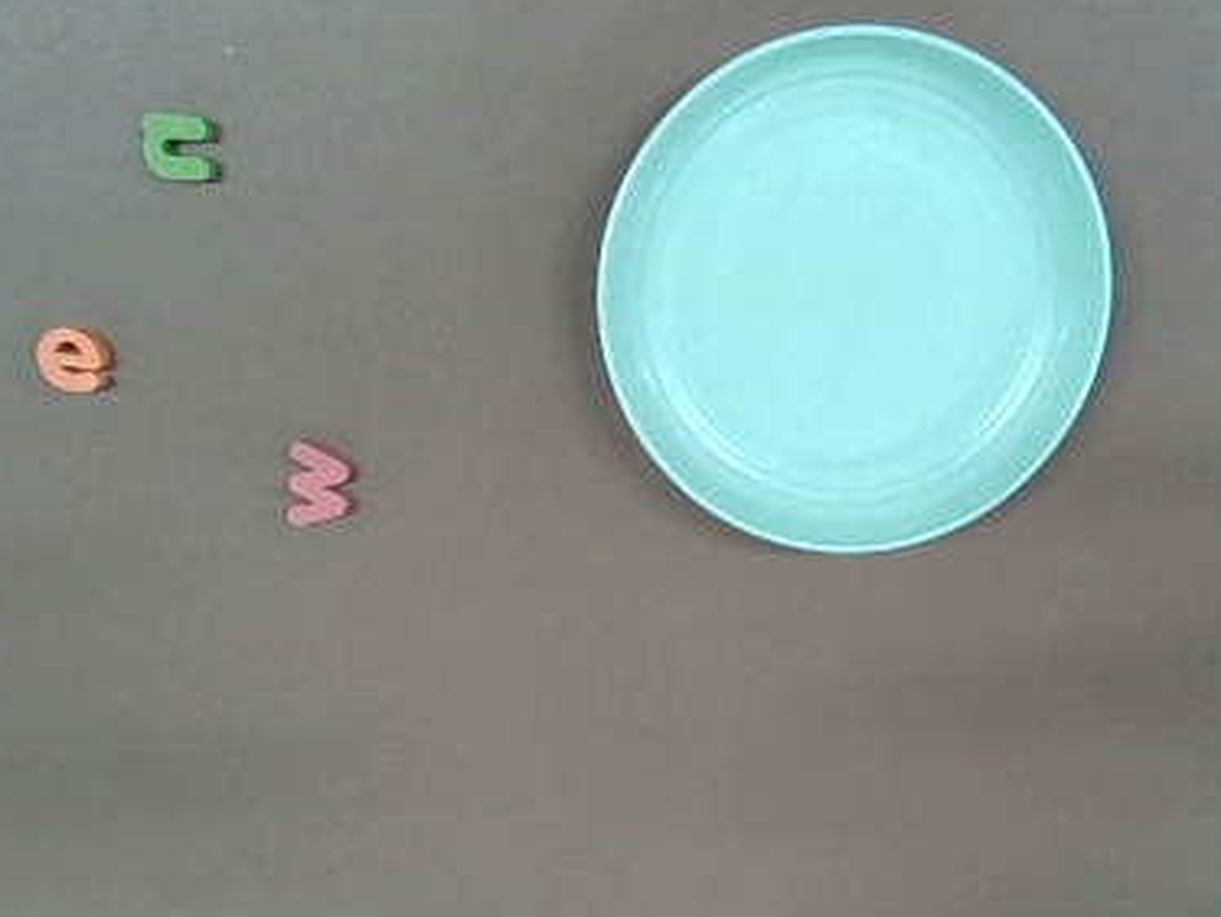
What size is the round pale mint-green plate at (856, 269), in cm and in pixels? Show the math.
Real size ~ 19.7 cm
Edges: (855, 27), (855, 549)
Apparent size = 549 - 27 = 522 px
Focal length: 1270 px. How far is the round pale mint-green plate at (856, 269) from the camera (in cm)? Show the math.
Distance from the camera = focal length * real size / apparent size = 1270 * 19.7 / 522 = 47.9 cm
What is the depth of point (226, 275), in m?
0.498
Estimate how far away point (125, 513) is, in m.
0.530
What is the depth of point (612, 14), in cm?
47.0
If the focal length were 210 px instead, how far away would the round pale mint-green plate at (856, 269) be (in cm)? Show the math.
Distance from the camera = focal length * real size / apparent size = 210 * 19.7 / 522 = 7.9 cm
